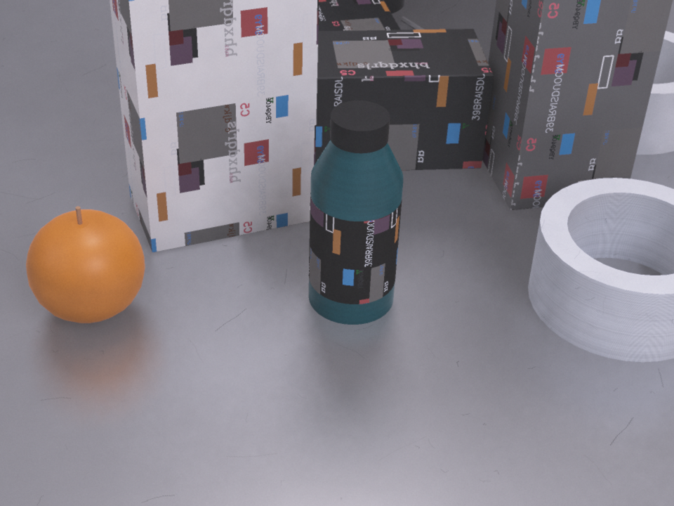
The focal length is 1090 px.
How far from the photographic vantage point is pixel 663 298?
1.834 ft

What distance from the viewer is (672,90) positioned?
726 mm

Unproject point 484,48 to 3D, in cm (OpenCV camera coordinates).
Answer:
(11.8, -16.4, 86.9)

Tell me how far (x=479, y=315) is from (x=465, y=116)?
0.505 feet

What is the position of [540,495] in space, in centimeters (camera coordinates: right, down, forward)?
(9.6, 11.4, 51.2)

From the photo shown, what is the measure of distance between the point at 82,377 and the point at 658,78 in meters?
0.48

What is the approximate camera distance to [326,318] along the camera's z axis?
1.989 ft

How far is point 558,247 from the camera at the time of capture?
1.921 feet

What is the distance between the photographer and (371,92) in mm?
686

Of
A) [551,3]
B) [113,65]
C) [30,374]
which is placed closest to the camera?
[30,374]

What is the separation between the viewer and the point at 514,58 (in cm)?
65.8

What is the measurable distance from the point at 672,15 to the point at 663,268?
14.35 inches

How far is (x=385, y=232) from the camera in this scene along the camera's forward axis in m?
0.57

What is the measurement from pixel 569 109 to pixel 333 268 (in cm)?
18.5

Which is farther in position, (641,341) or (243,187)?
(243,187)

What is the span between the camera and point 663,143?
2.452 ft

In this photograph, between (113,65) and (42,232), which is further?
(113,65)
